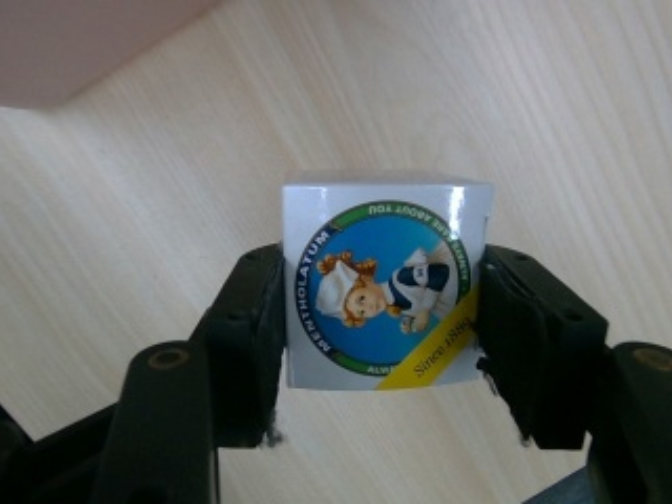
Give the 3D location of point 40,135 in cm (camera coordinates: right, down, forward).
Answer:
(-13.1, -5.2, 20.3)

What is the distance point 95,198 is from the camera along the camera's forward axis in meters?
0.21

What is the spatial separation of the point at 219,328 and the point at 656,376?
0.209ft

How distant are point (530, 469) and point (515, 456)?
14 mm

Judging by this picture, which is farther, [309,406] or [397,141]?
[309,406]

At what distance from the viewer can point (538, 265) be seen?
9.1 cm

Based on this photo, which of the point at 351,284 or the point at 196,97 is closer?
the point at 351,284

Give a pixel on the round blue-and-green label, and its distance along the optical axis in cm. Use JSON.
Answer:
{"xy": [385, 284], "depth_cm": 9.4}

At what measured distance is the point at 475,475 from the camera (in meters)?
0.27

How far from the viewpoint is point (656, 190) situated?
0.24m

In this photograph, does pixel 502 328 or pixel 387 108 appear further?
pixel 387 108

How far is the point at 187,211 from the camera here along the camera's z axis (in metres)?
0.22

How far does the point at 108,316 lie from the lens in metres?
0.22

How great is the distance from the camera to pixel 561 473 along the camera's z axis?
272 mm

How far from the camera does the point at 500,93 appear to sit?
220 mm

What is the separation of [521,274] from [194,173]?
168 mm

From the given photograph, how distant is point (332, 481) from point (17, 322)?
7.20 inches

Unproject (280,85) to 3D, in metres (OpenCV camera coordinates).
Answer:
(-0.025, -0.077, 0.209)
